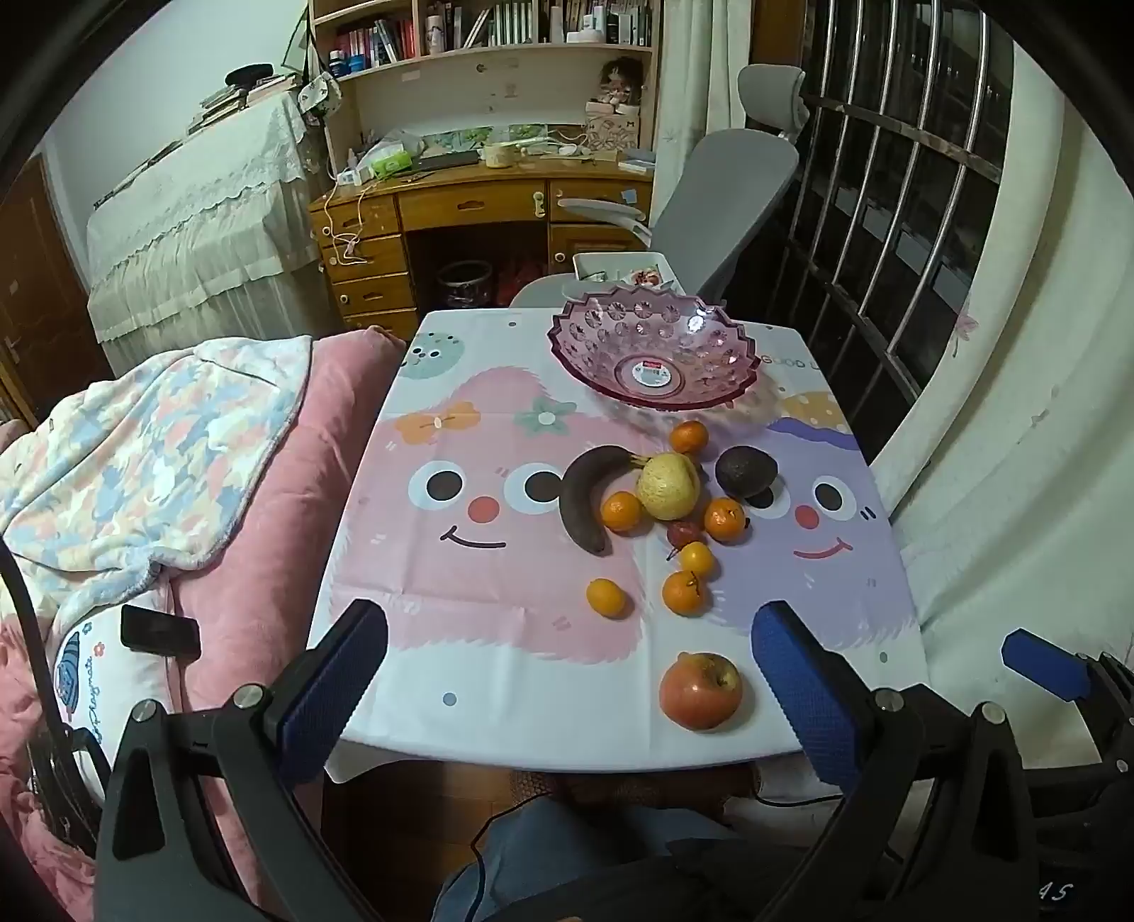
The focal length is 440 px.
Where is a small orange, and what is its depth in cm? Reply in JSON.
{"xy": [726, 523], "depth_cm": 40.9}
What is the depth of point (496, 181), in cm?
110.2
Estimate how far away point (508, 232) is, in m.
1.557
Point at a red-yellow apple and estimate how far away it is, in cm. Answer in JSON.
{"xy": [699, 696], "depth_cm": 29.5}
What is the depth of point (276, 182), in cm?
100.1
